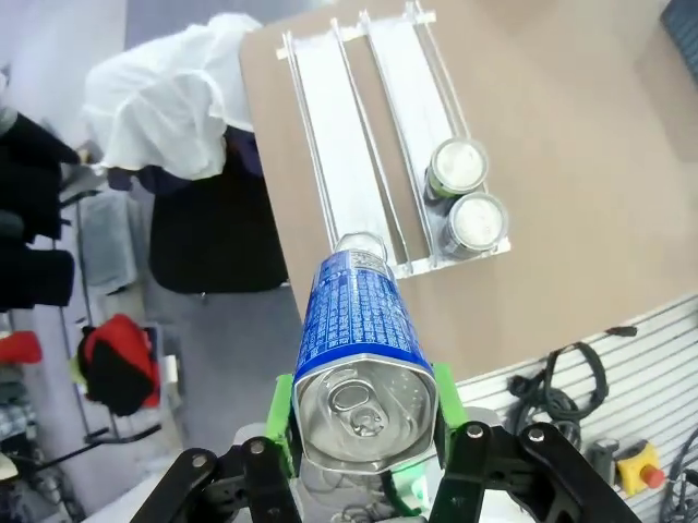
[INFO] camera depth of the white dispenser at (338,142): 51cm
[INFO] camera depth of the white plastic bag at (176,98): 80cm
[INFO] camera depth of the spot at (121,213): 139cm
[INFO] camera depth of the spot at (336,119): 51cm
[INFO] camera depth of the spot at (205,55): 71cm
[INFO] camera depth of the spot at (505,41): 49cm
